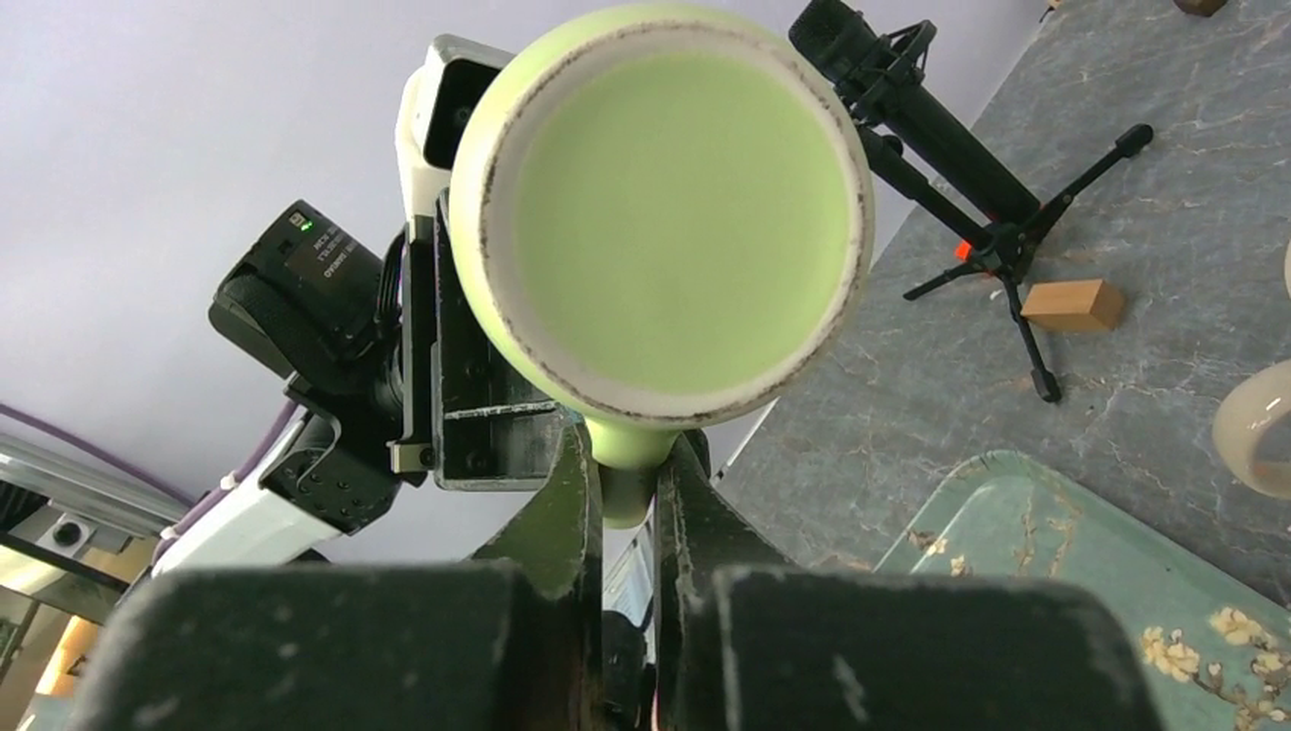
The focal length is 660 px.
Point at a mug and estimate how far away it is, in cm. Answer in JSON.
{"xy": [661, 194], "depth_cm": 8.7}
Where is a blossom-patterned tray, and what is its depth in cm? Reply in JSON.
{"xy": [1010, 521], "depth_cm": 40.1}
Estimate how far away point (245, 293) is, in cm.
26.5
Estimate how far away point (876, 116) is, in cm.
47.2
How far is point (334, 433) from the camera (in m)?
0.32
